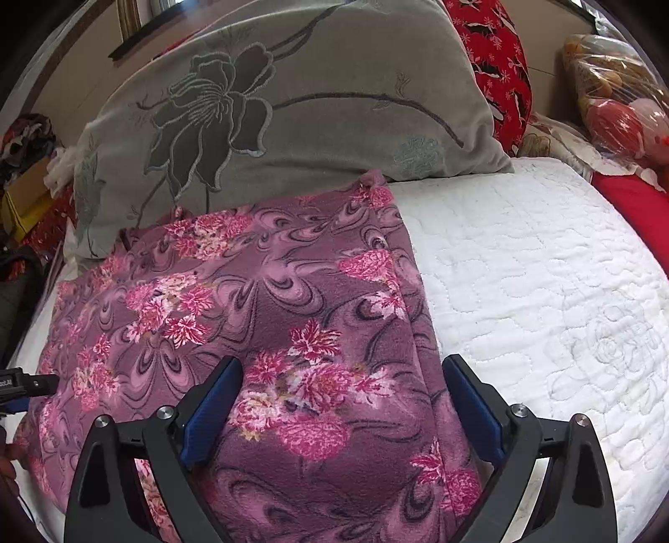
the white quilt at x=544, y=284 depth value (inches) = 4.5
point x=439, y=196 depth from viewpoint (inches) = 7.7
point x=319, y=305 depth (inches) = 4.4
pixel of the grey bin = Not in the image
